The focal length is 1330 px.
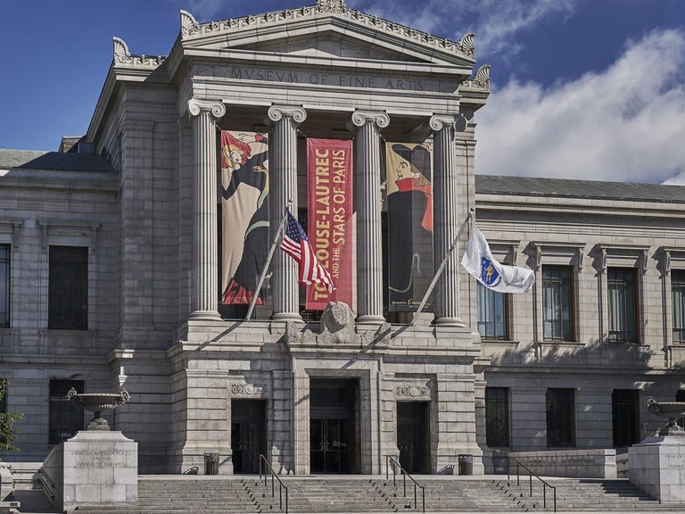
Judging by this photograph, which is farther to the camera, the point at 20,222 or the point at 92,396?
the point at 20,222

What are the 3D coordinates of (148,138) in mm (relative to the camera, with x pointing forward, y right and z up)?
(50910, -7453, 4541)

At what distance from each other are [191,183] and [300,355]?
8164 mm

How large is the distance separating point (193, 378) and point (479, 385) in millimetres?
13306

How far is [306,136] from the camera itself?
5187 centimetres

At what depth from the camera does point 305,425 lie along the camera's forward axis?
4693 centimetres

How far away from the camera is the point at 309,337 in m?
47.2

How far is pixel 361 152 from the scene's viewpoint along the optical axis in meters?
49.9

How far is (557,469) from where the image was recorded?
48252mm

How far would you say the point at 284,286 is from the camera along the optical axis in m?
48.3

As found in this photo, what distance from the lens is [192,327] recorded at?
47052 millimetres

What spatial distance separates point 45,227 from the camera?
52282mm

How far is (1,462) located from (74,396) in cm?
953

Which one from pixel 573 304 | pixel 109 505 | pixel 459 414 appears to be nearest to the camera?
pixel 109 505

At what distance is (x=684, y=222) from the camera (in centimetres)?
6031

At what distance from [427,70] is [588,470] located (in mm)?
16179

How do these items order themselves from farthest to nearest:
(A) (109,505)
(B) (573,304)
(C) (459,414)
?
1. (B) (573,304)
2. (C) (459,414)
3. (A) (109,505)

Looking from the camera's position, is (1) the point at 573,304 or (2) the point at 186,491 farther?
(1) the point at 573,304

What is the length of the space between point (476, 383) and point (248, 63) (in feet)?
52.5

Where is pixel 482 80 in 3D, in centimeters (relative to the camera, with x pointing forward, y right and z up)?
(5520, 580, 732)

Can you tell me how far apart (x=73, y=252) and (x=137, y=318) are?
4921mm

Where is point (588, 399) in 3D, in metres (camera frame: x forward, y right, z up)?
(58.03, 10.73, -6.21)

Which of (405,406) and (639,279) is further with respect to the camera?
(639,279)
